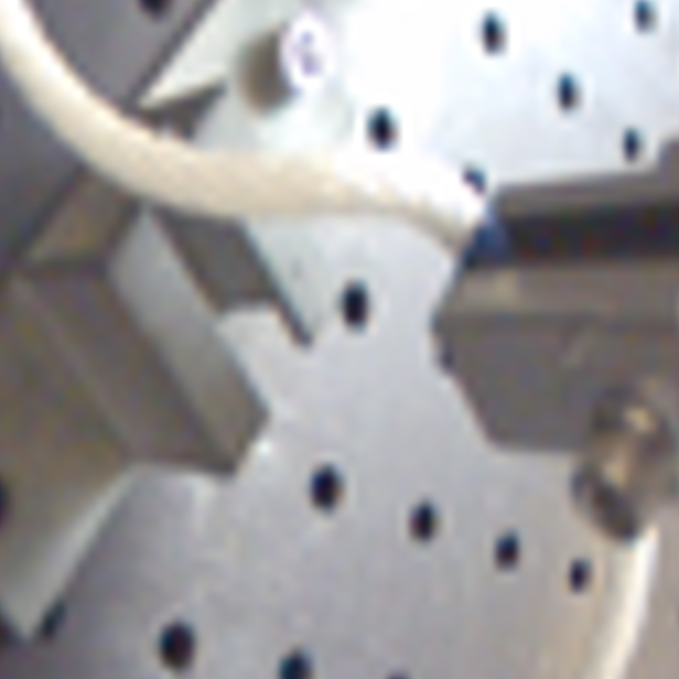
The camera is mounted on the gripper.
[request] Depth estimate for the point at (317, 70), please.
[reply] ~17.7 cm.
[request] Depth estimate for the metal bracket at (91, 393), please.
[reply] ~15.7 cm.
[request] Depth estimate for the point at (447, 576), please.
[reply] ~20.8 cm.
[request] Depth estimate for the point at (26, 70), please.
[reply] ~13.8 cm.
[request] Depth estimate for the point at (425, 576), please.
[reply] ~20.5 cm.
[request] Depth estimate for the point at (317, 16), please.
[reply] ~18.8 cm.
